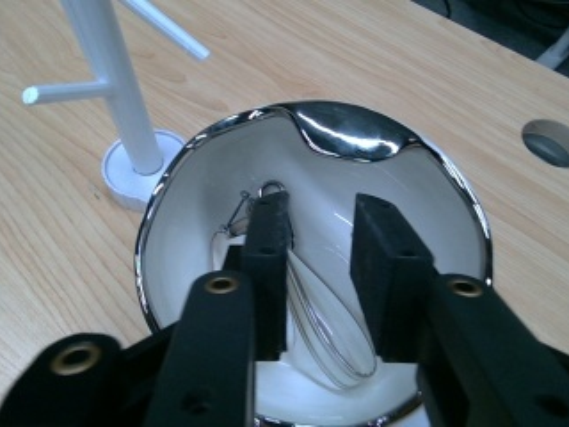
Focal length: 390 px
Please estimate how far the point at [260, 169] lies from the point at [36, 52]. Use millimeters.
The actual distance between the point at [260, 169] and the point at [36, 52] is close to 264 mm.
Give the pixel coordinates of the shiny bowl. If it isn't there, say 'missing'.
[456, 191]
